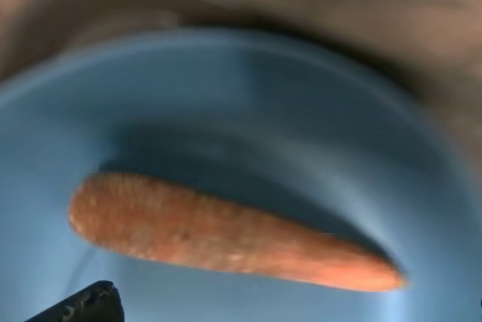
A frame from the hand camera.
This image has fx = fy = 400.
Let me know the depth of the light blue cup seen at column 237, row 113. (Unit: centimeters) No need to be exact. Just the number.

15

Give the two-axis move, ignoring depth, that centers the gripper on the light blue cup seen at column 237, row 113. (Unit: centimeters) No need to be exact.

left: 2 and up: 2

